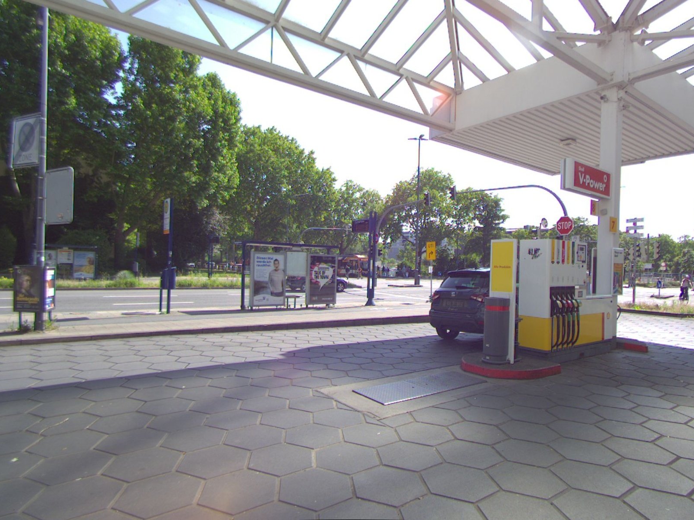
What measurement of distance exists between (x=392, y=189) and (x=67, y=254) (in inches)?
2120

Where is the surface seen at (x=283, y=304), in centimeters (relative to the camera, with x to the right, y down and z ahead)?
(-235, 158, 1576)

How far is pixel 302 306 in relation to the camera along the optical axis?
49.9 feet

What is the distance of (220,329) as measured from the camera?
9.21 m

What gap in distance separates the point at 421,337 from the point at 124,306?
10445 millimetres

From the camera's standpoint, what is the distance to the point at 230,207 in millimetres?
56107

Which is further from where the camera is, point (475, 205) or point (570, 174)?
point (475, 205)

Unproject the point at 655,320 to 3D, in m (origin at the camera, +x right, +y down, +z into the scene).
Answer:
(9.08, 1.72, 12.38)

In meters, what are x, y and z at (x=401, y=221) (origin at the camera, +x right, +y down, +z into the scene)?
(9.53, -6.50, 74.49)

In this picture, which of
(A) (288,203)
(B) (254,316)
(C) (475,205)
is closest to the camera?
(B) (254,316)

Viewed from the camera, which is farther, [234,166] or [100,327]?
[234,166]

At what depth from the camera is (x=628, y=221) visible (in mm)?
21271

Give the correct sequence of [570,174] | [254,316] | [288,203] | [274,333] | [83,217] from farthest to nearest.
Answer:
[288,203], [83,217], [254,316], [274,333], [570,174]

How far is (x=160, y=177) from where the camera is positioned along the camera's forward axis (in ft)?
121

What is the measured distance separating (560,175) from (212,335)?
7.02m

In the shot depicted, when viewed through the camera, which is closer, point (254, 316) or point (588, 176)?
point (588, 176)

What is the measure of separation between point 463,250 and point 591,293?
226 ft

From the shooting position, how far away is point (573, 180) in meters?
7.37

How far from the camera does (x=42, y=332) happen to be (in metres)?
8.39

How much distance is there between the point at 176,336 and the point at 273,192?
1963 inches

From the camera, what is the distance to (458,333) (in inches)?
370

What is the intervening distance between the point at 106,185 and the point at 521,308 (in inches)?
1458

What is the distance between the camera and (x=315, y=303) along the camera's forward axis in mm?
16381
